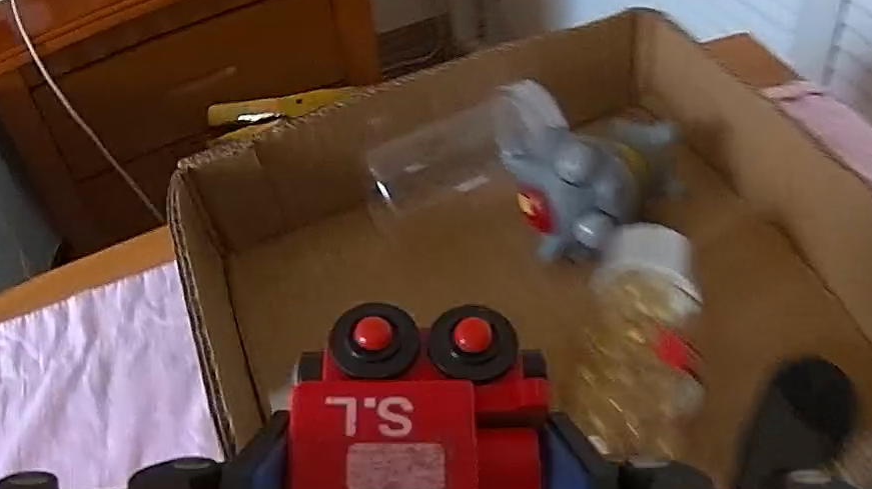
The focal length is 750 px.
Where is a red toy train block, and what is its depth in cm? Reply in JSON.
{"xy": [410, 435], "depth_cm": 13.1}
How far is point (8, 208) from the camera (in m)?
0.764
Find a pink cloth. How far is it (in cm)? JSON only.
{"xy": [82, 390], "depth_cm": 32.9}
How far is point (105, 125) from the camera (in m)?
0.833
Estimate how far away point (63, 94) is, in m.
0.779
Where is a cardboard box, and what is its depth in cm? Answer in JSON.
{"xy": [806, 263], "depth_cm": 30.6}
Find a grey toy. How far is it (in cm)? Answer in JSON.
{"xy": [583, 187], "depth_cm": 30.1}
